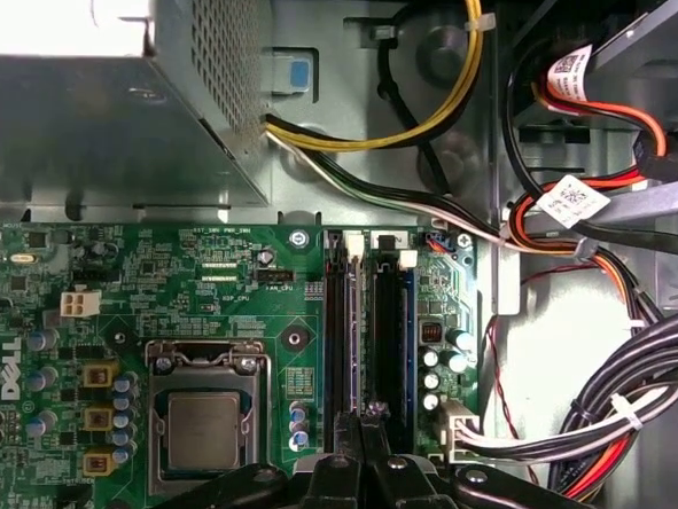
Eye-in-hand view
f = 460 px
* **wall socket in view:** no
